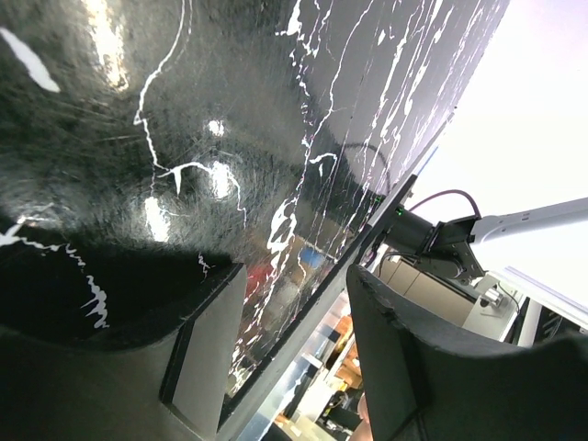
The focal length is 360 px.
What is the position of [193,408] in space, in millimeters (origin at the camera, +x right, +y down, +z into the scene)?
(-26, 48, 92)

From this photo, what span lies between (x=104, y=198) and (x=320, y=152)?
110 mm

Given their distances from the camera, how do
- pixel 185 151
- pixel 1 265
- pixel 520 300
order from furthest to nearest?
pixel 520 300 > pixel 185 151 > pixel 1 265

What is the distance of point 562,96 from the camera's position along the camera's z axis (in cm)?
58.1

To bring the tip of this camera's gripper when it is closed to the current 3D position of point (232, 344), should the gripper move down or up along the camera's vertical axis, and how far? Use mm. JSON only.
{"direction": "down", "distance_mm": 31}

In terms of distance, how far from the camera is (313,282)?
1.089 feet

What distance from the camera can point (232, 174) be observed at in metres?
0.11

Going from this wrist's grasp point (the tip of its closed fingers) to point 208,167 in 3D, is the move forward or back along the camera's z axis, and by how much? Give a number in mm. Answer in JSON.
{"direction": "back", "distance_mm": 52}

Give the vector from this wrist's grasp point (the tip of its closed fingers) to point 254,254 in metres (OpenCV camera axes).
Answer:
(-0.017, -0.005, 0.014)

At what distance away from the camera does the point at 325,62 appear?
0.12 m

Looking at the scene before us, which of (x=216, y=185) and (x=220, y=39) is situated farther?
(x=216, y=185)

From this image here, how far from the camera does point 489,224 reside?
1.546 feet

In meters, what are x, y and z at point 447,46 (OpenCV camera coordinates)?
(0.126, -0.146, 0.292)

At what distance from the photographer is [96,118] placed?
0.06m

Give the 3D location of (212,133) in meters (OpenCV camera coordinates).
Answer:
(-0.021, -0.023, 0.091)

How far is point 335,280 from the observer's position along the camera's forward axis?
17.52 inches

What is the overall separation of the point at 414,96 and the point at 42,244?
11.02 inches

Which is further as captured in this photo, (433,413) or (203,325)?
(203,325)

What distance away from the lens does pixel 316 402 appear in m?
1.04

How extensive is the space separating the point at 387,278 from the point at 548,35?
143.21 inches

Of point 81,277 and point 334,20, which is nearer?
point 81,277

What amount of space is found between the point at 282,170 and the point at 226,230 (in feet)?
0.11

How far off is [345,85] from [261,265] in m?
0.09

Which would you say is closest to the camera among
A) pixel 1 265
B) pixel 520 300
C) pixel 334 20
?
pixel 1 265

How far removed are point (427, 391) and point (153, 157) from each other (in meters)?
0.07

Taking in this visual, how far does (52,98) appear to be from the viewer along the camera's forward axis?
54mm

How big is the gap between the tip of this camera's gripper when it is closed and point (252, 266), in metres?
0.03
